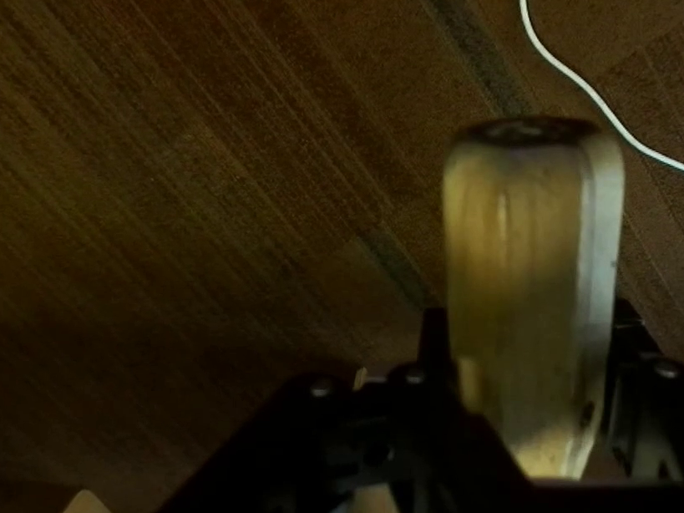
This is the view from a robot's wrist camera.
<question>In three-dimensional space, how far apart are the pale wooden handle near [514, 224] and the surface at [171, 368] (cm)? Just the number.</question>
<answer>114.3</answer>
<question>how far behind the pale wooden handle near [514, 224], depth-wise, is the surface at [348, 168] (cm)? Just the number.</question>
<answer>88.8</answer>
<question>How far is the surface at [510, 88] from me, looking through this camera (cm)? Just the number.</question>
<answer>93.6</answer>
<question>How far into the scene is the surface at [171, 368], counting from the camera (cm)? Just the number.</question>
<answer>118.4</answer>
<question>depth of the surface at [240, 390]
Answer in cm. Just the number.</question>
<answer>119.4</answer>
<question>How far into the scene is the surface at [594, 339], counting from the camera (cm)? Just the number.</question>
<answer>12.8</answer>
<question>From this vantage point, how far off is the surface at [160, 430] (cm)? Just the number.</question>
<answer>124.8</answer>
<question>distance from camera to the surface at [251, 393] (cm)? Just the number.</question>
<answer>119.4</answer>
